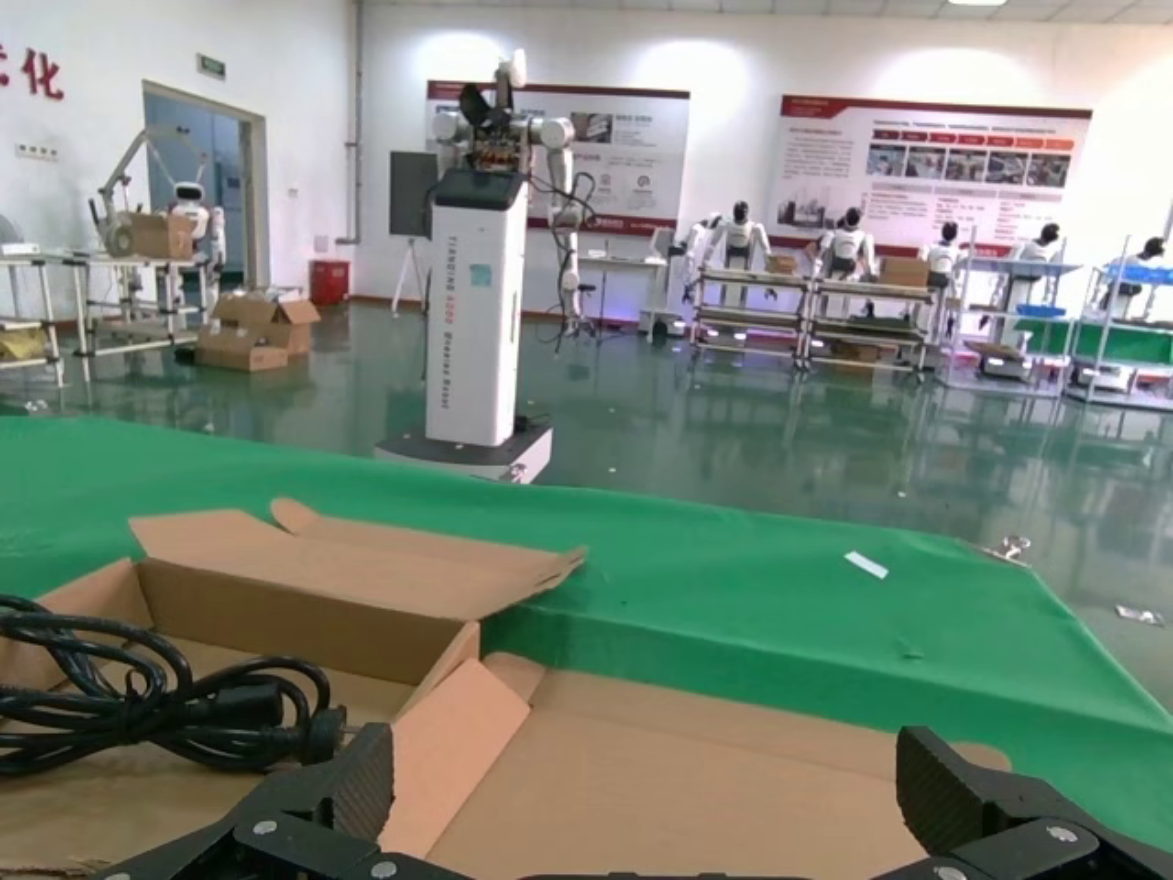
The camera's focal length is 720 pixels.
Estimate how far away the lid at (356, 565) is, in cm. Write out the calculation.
Real size ≈ 30.0 cm
Opposite edges: (136, 536), (543, 590)
Size in pixels = sqrt((543 - 136)^2 + (590 - 536)^2) = 411 px
Depth = focal length * real size / size in pixels = 720 * 30.0 / 411 = 52.6 cm
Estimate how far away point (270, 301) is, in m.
4.976
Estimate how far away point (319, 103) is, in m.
6.463
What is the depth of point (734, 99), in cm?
606.0
